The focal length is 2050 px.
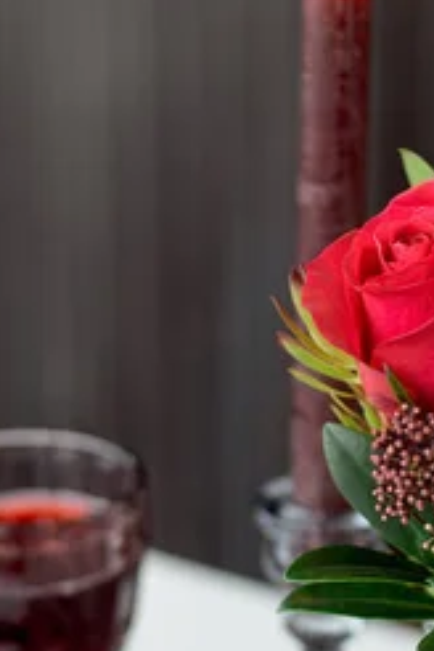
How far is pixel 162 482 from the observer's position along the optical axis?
2.34 metres

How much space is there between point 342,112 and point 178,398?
4.78ft

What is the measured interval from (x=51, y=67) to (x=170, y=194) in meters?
0.19

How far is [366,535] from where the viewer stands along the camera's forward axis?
90 cm

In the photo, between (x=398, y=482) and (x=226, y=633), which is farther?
(x=226, y=633)

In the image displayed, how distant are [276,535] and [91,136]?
133 centimetres

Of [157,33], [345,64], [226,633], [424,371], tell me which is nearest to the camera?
[424,371]

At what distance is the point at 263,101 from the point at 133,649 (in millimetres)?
1154

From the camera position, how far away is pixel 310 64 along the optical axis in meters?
0.86

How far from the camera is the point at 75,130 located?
218 centimetres

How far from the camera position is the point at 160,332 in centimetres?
227

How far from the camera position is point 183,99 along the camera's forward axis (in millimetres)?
2201

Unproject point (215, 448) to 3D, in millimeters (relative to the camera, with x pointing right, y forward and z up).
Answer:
(-2, 2344, -141)

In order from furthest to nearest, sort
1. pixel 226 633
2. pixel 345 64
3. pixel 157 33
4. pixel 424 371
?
pixel 157 33, pixel 226 633, pixel 345 64, pixel 424 371

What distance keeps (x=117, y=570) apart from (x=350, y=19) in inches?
10.5

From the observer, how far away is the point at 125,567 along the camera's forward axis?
3.04 ft

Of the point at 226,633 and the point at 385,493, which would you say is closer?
the point at 385,493

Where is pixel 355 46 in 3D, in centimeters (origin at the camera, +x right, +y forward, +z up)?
(6, 85, 11)

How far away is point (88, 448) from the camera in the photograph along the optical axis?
1.00 m

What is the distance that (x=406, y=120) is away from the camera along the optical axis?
7.90 ft

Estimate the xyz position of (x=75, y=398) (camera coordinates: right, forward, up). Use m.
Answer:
(-0.16, 2.30, -0.08)

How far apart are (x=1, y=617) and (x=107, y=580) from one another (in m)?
0.05
